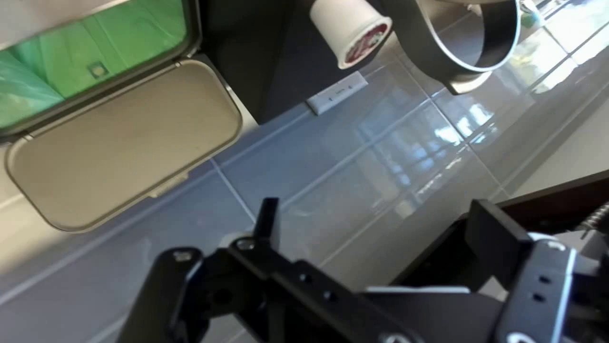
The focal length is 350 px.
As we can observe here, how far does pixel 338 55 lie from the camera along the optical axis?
258 millimetres

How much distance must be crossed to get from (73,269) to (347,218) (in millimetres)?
369

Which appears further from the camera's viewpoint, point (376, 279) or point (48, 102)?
point (376, 279)

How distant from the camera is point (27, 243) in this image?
421 mm

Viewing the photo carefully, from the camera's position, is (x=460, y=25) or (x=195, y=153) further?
(x=460, y=25)

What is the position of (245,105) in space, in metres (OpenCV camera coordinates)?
(-0.072, -0.078, 0.405)

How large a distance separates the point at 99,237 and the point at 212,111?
0.220 m

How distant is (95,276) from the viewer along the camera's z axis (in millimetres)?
433

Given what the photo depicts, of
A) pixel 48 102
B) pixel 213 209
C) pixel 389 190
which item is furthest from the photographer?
pixel 389 190

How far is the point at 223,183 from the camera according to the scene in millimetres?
506

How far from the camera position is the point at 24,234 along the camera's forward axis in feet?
1.381

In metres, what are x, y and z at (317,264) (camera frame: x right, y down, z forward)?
(0.015, 0.133, 0.509)

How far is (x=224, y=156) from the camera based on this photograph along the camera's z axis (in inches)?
20.38

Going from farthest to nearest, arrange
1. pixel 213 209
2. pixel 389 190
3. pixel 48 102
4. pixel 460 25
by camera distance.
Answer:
1. pixel 460 25
2. pixel 389 190
3. pixel 213 209
4. pixel 48 102

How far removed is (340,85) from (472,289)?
1.231 feet

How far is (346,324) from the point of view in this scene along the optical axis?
73 mm

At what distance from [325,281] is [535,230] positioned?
48.0 centimetres

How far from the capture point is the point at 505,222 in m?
0.132

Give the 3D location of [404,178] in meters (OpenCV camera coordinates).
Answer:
(0.163, 0.010, 0.583)

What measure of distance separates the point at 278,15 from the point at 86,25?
19.9 centimetres

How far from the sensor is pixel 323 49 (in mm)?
345

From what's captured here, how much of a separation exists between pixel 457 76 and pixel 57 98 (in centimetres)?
38.9

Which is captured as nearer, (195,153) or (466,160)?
(195,153)
